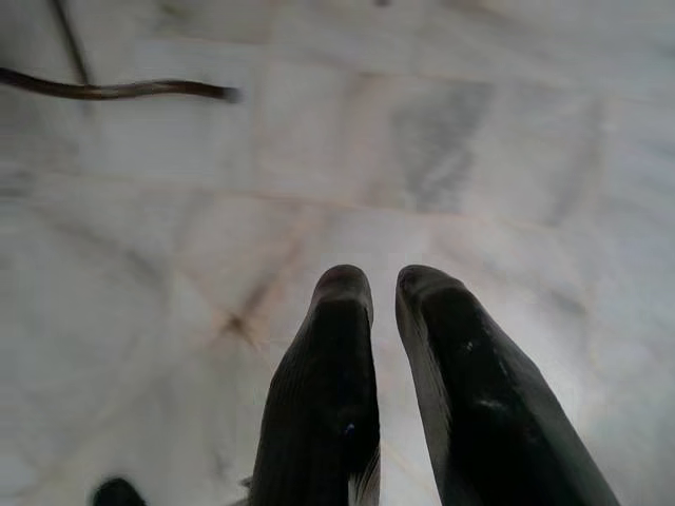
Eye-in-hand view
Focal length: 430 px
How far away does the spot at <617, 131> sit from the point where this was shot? Approximately 0.77 meters.
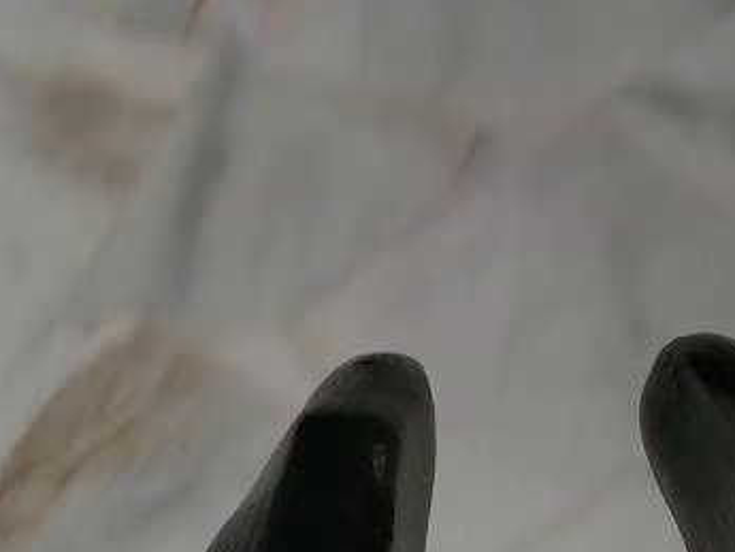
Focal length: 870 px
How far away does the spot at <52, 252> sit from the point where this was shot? Approximately 0.99 meters.
